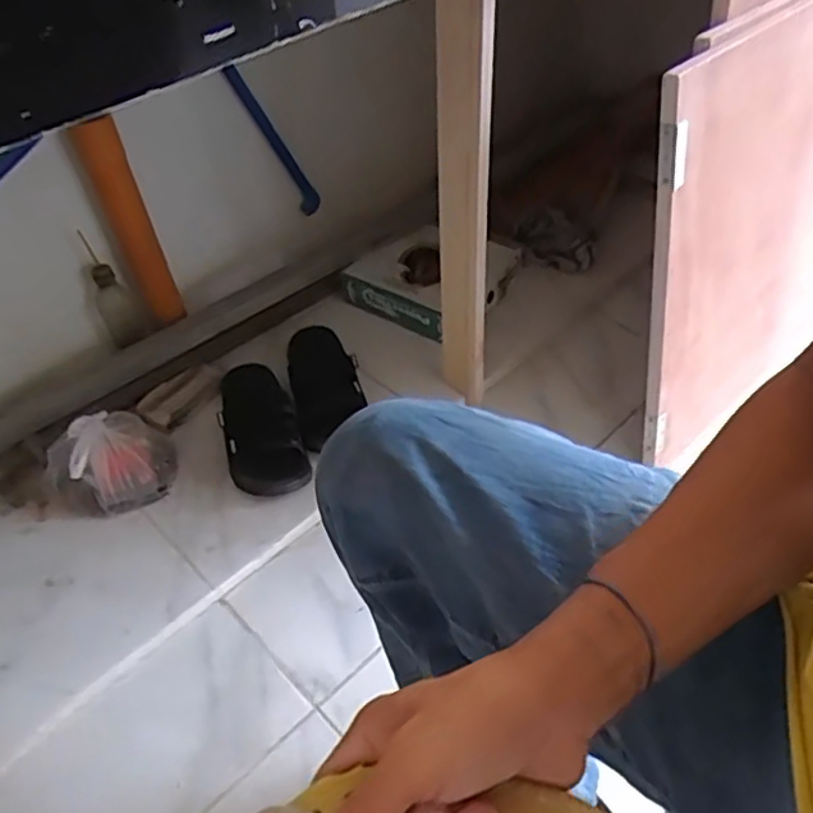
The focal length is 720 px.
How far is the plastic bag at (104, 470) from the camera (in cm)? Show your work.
Edge pixels: (47, 463), (177, 463)
Physical span parallel to the image plane ~ 17.9 cm
Span in the image = 177 - 47 = 130 px
Distance from the camera = focal length * physical span / span in the image = 720 * 17.9 / 130 = 99.1 cm
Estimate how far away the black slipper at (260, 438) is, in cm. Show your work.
Edge pixels: (240, 365), (278, 496)
Physical span parallel to the image plane ~ 19.6 cm
Span in the image = sqrt((278 - 240)**2 + (496 - 365)**2) = 136 px
Distance from the camera = focal length * physical span / span in the image = 720 * 19.6 / 136 = 103.8 cm
